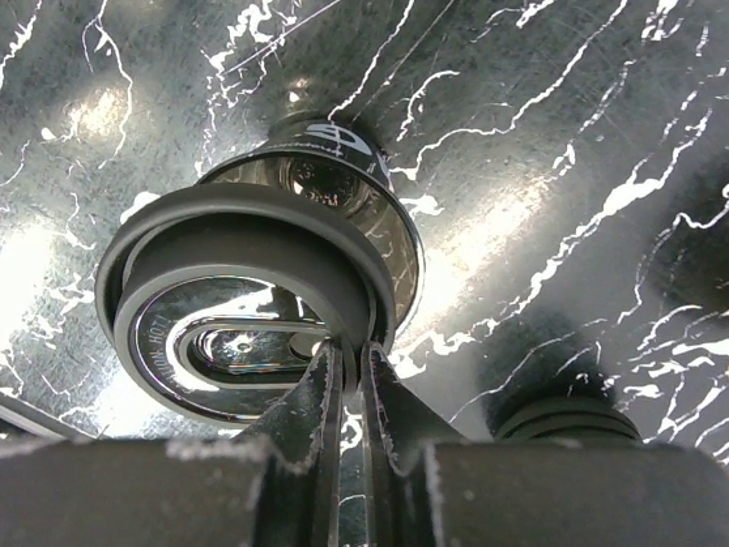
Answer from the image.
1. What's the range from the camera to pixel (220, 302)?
13.8 cm
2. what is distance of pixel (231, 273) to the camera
12.4 cm
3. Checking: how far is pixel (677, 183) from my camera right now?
25.1 cm
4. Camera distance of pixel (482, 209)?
26.2 cm
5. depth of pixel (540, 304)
29.0 cm
